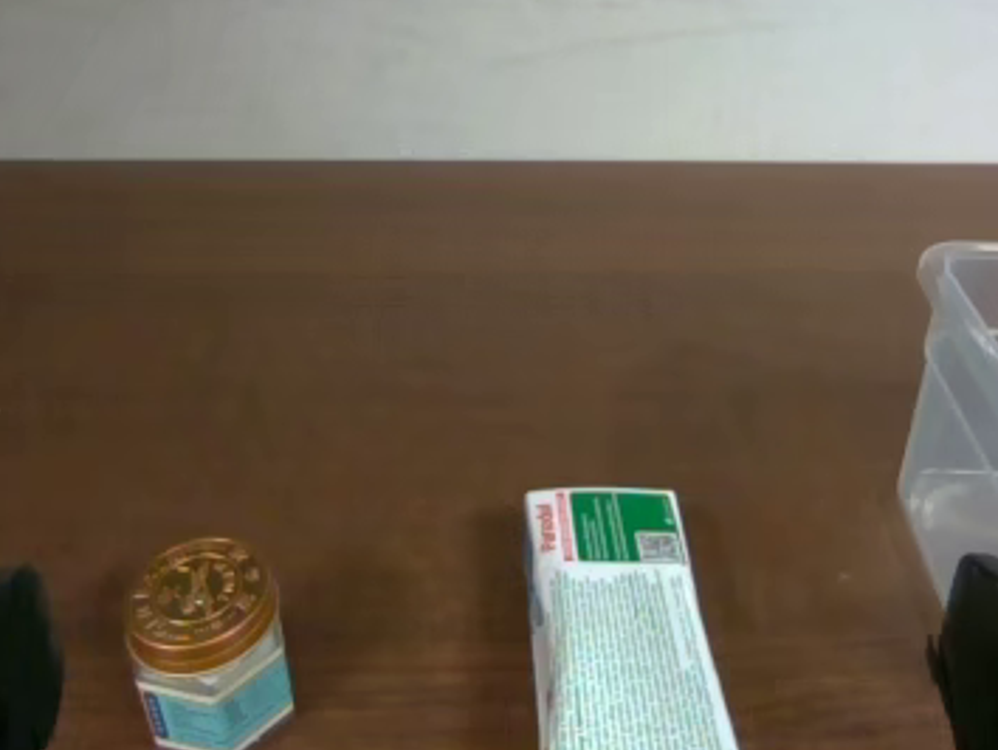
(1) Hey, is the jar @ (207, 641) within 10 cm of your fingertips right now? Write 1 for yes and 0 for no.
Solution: 0
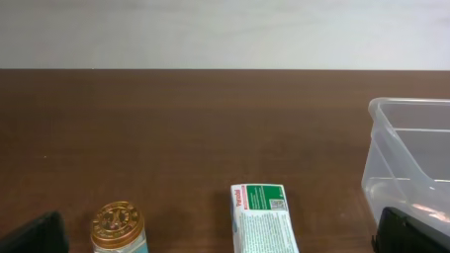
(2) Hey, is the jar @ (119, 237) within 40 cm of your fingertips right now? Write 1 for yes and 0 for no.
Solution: 1
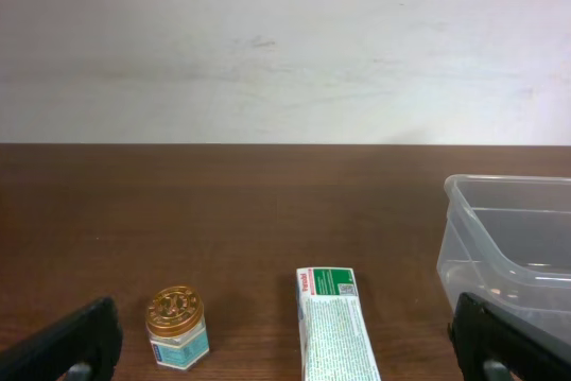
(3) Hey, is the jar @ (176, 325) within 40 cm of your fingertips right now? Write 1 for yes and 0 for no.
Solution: 1
